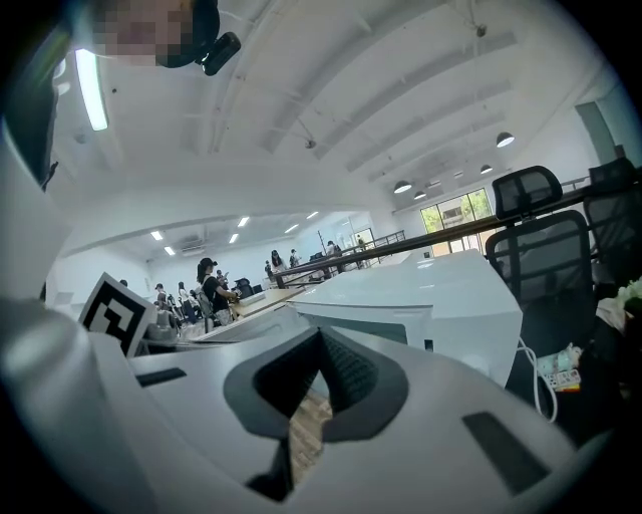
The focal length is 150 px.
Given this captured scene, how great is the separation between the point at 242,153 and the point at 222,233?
283.8 centimetres

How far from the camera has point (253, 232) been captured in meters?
4.500

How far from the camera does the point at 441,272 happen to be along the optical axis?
22.8cm

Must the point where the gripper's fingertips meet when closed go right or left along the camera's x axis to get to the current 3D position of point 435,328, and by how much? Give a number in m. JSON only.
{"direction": "right", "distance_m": 0.140}

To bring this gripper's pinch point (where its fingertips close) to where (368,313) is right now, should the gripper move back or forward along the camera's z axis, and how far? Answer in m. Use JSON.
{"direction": "forward", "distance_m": 0.117}

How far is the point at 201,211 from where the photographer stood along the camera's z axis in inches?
77.22

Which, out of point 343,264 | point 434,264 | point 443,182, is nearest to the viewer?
point 434,264

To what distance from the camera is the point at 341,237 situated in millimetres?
4854

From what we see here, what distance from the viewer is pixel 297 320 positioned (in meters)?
0.380

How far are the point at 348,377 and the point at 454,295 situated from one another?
166 mm

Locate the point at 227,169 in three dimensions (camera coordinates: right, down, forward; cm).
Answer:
(-174.5, -155.3, 231.2)

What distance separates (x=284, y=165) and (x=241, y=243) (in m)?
2.716

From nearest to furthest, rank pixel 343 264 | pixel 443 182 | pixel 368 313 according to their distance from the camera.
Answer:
pixel 368 313
pixel 343 264
pixel 443 182

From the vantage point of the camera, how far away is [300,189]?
130.87 inches

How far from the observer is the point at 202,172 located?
2.011 meters

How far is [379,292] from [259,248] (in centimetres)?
477.5

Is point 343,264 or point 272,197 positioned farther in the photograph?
point 272,197

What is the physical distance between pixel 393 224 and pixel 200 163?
5.993 m

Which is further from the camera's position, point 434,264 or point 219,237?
point 219,237

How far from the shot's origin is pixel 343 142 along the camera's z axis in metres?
3.215

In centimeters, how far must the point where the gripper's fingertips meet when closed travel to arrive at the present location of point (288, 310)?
29.3

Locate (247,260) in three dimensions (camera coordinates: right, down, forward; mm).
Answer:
(-2320, 219, 4421)

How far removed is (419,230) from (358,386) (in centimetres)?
601.4

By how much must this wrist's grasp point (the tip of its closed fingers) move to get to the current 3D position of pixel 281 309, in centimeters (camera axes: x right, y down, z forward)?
(-9.5, 8.8, 25.4)

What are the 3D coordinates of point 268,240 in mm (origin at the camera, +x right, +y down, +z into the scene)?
(-1710, -415, 4662)

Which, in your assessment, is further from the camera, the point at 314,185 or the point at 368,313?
the point at 314,185

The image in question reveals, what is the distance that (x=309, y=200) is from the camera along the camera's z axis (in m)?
3.435
